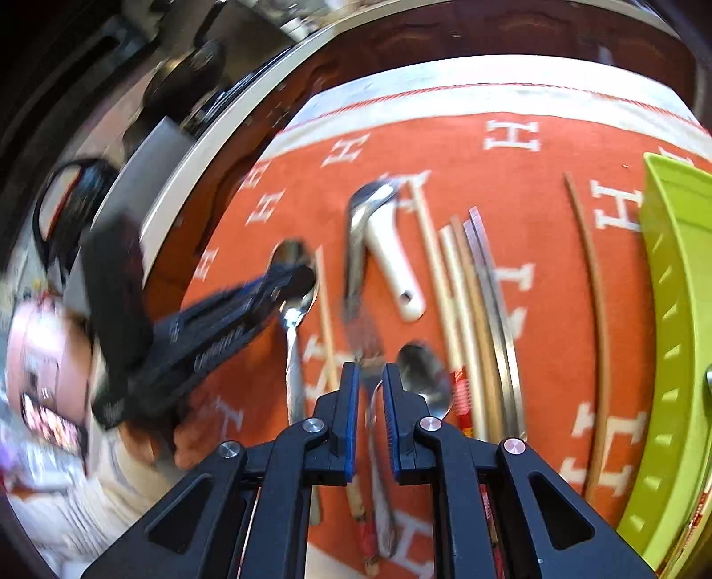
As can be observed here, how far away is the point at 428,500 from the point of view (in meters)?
0.118

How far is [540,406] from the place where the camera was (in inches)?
4.39

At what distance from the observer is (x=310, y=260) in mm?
222

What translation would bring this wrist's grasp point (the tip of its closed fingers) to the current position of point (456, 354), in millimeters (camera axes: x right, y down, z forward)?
(46, -11, 10)

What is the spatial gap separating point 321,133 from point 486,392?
35.8 cm

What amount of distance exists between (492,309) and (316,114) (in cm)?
41.7

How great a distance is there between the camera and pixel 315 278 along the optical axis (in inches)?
8.31

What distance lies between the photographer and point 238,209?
0.334 m

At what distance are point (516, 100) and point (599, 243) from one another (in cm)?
18.2

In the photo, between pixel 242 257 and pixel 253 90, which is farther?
pixel 253 90

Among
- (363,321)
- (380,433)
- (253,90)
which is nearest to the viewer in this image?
(380,433)

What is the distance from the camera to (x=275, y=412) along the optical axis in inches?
7.28

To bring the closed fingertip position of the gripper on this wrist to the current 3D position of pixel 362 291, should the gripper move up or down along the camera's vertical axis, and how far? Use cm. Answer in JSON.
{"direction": "up", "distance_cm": 4.6}

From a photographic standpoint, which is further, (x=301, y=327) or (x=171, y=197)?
(x=171, y=197)

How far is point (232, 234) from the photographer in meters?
0.314

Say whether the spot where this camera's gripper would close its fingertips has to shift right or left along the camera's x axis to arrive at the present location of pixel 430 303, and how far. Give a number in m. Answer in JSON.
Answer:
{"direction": "right", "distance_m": 0.036}

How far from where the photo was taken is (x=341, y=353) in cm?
17.7

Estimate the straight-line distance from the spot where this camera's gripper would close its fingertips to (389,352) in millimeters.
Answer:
36

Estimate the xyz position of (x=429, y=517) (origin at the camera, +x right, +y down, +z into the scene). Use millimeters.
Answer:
(33, 115, 114)

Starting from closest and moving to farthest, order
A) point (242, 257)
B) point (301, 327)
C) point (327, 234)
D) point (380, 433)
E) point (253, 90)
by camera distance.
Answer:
point (380, 433) < point (301, 327) < point (327, 234) < point (242, 257) < point (253, 90)

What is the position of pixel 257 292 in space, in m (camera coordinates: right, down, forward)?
(-0.062, -0.008, 0.145)

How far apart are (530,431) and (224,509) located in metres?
0.134

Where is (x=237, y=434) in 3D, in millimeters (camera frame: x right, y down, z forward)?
(-110, 109, 194)

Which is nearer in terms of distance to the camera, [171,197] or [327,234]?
[327,234]

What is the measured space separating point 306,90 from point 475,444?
73.1 cm

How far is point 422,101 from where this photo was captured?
24.6cm

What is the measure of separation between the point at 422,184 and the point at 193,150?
1.315ft
